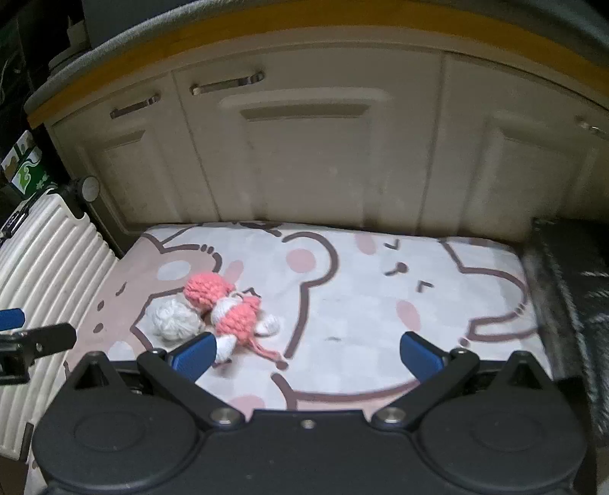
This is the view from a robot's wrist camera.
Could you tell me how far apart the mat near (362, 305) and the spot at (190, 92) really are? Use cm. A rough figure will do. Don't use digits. Thirty-seven centimetres.
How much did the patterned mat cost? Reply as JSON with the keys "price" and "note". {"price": null, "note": "The photo can't show what the mat cost."}
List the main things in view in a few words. Cabinets, patterned mat, yarn, ribbed white object, gripper
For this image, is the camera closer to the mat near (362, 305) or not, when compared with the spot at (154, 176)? Yes.
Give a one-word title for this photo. Yarn
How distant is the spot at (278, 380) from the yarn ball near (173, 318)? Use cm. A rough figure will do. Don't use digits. Fifteen centimetres.
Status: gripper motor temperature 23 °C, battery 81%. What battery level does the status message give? The battery level is 81%.
